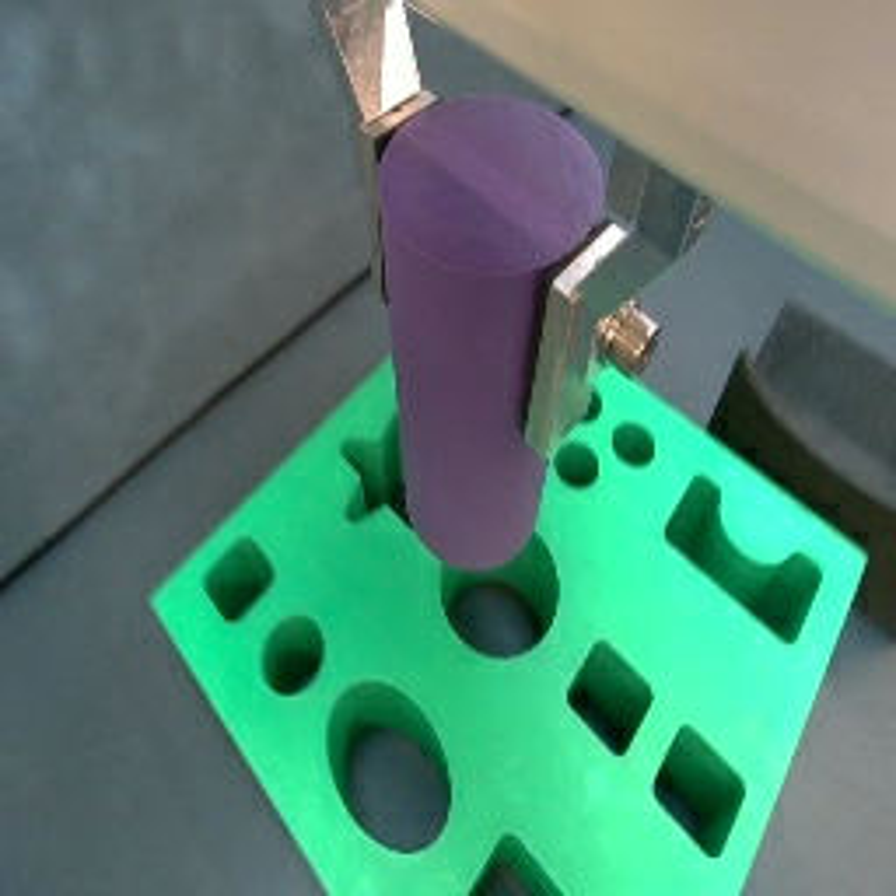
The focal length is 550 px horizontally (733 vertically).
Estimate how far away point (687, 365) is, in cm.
36.5
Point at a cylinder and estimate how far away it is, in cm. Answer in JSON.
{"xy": [481, 197], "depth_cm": 11.6}
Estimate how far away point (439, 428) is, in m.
0.140
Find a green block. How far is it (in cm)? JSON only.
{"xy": [687, 614], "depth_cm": 23.3}
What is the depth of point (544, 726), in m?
0.213
